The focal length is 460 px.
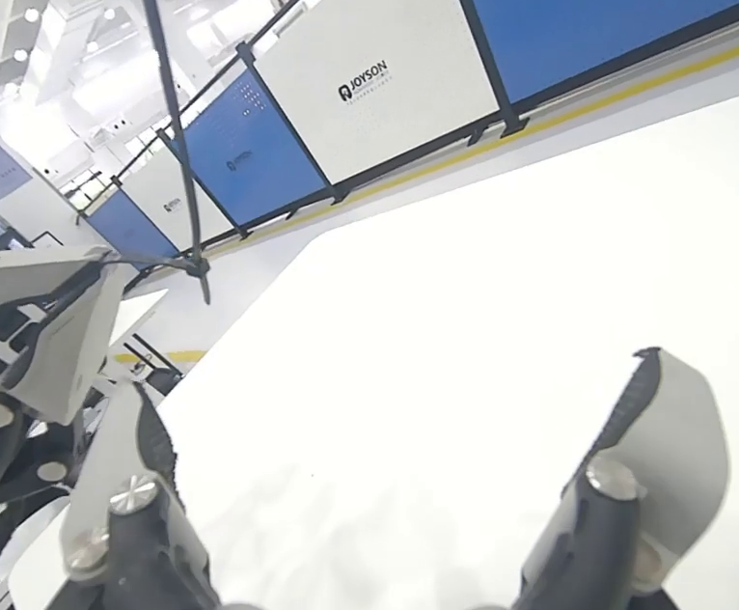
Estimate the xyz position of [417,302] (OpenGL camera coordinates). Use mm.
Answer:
(46, 1, -385)

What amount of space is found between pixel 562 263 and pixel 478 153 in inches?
84.93

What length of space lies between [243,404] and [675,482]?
392 mm

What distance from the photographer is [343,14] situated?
7.880 feet

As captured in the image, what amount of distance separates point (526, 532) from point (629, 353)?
111 millimetres

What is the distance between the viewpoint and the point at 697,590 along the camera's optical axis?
0.136m

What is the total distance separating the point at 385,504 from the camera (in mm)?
237

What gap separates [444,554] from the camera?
0.636 ft

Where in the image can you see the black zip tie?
(194, 265)

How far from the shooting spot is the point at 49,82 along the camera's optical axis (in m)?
5.142

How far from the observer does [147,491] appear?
79mm

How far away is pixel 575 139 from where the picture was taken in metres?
1.846

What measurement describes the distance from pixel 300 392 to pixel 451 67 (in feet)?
7.743

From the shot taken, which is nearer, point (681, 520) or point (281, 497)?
point (681, 520)

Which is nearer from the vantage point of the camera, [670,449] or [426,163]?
[670,449]

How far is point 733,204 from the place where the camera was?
268 millimetres

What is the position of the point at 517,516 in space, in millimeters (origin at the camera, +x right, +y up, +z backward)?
(71, -99, -190)

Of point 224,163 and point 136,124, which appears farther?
point 136,124
